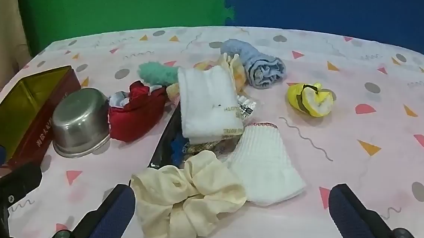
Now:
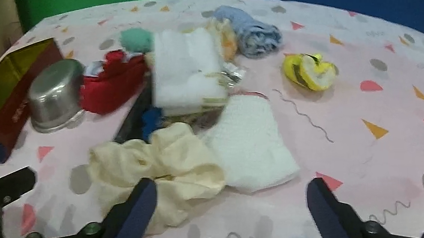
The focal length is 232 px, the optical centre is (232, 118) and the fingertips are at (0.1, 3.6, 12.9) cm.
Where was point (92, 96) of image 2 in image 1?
[118, 125]
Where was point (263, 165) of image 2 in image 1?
[275, 183]
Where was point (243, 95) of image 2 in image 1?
[256, 126]
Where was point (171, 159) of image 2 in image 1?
[203, 181]
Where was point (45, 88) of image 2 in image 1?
[70, 116]
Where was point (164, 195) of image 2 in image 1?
[198, 211]
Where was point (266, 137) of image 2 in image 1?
[277, 160]
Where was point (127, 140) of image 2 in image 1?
[162, 166]
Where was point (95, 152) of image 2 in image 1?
[137, 177]
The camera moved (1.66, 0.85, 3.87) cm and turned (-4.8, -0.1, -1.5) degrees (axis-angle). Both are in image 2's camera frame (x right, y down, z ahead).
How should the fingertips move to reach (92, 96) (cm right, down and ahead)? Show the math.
In image 1: (118, 125)
Lens distortion: too large to triangulate
Depth ≈ 22.1 cm
Right of the camera ≈ -15.4 cm
Down from the camera ≈ -2.5 cm
From the fingertips = (right, down, depth) − fingertips = (-15.4, -2.5, 22.1) − (0.1, 3.6, 12.9) = (-15.5, -6.1, 9.2) cm
Would closing now pinch that exact spot? no
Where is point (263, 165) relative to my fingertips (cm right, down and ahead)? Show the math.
In image 1: (275, 183)
Lens distortion: too large to triangulate
Depth ≈ 17.5 cm
Right of the camera = (x − centre x) × depth ÷ focal length = (263 − 232) × 17.5 ÷ 232 = 2.3 cm
Down from the camera = (y − centre y) × depth ÷ focal length = (165 − 118) × 17.5 ÷ 232 = 3.5 cm
From the fingertips = (right, down, depth) − fingertips = (2.3, 3.5, 17.5) − (0.1, 3.6, 12.9) = (2.2, -0.1, 4.6) cm
Would closing now pinch that exact spot? no
